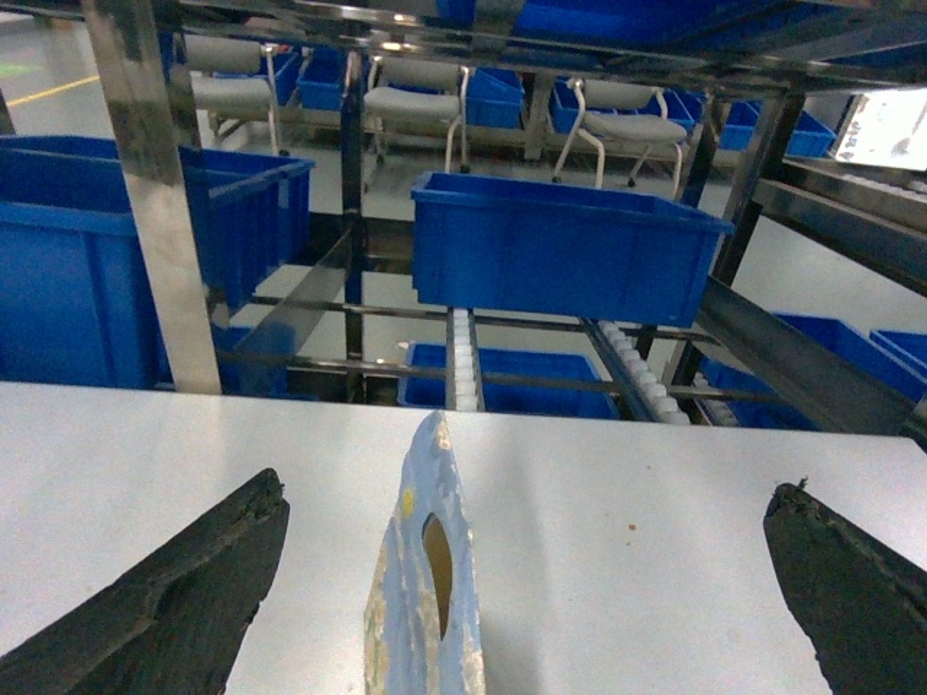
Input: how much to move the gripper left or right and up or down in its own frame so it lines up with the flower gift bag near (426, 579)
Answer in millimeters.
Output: left: 28 mm, then down: 104 mm
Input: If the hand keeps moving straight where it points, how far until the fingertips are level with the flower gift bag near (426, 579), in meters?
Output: 0.066 m
